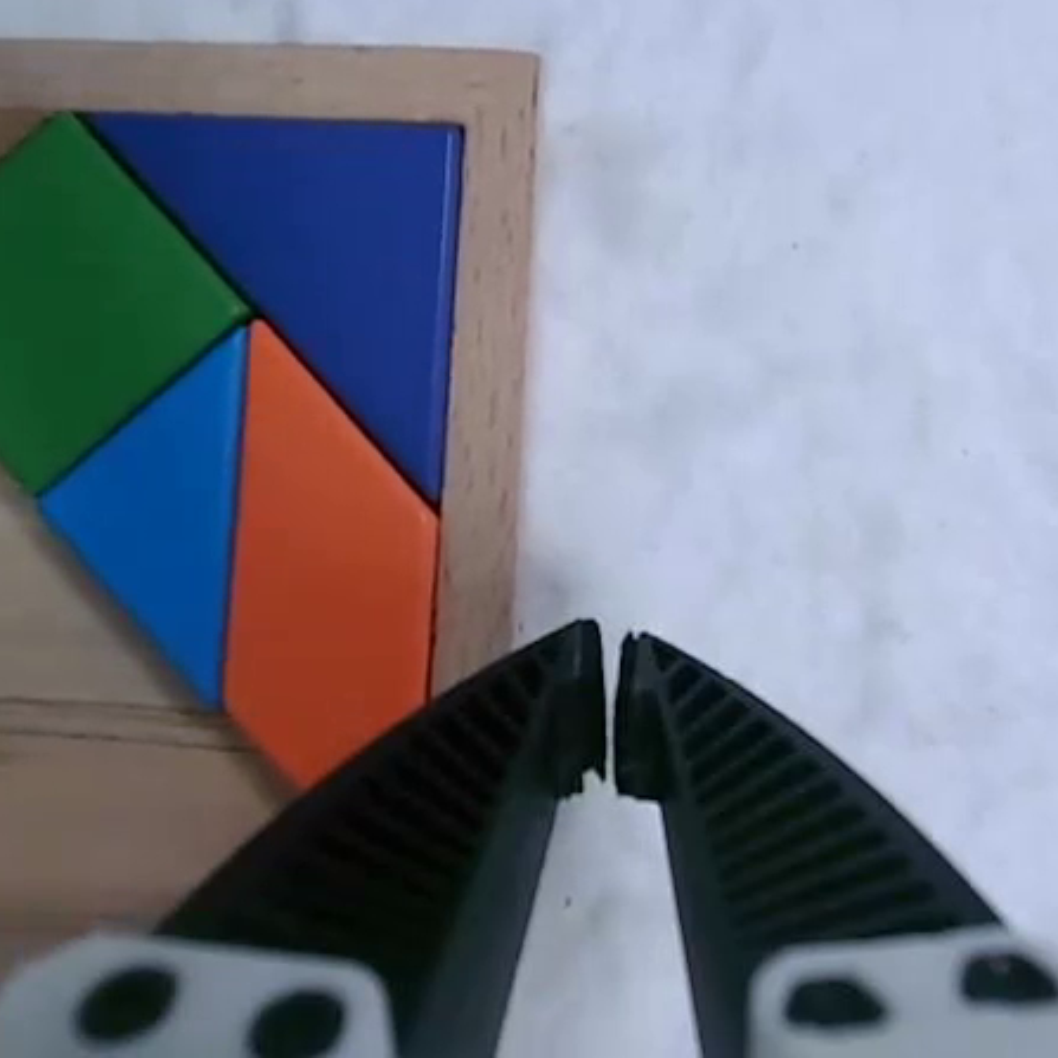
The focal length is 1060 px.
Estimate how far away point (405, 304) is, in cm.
14.3
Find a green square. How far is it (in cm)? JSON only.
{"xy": [50, 299], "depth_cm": 14.3}
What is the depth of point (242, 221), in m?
0.144
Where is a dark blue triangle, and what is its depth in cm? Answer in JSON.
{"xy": [334, 242], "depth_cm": 14.4}
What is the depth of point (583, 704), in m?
0.121
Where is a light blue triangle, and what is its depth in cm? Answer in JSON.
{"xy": [159, 502], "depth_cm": 14.1}
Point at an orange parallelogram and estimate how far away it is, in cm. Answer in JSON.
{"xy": [334, 573], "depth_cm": 14.1}
